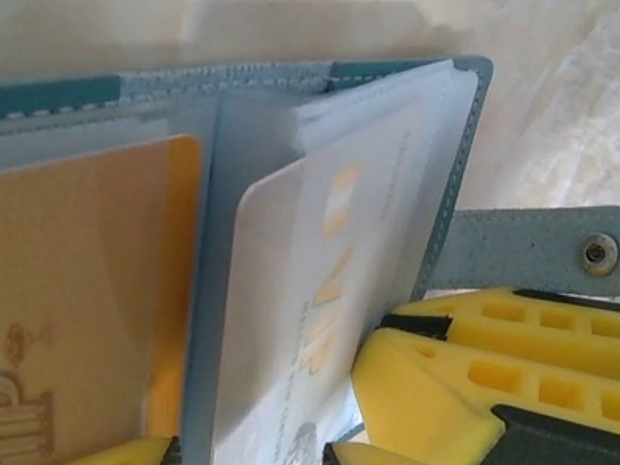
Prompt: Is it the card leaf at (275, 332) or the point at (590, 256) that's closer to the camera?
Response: the card leaf at (275, 332)

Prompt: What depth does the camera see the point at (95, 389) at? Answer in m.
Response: 0.081 meters

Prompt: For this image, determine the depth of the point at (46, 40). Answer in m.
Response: 0.065 meters

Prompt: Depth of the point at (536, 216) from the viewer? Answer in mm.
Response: 165 millimeters

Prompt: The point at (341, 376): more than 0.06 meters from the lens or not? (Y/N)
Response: Y

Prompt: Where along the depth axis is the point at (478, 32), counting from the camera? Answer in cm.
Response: 14.9 centimeters

